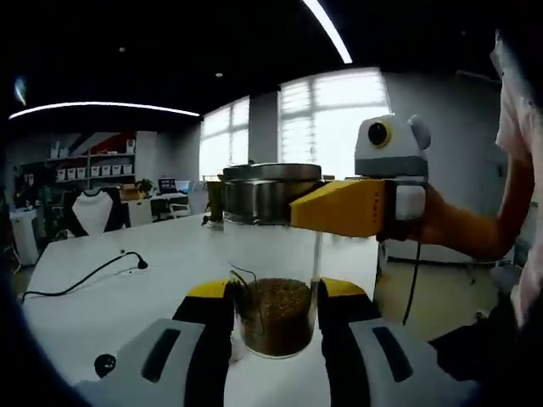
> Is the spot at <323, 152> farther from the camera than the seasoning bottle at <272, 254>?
Yes
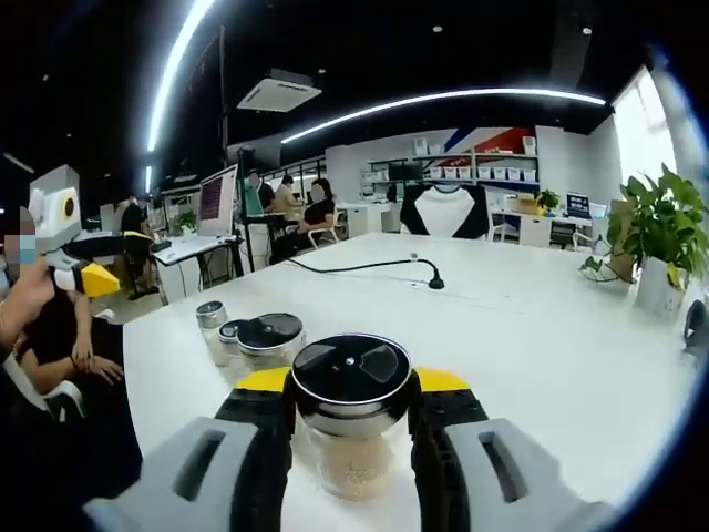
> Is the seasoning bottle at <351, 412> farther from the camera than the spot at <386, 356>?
No
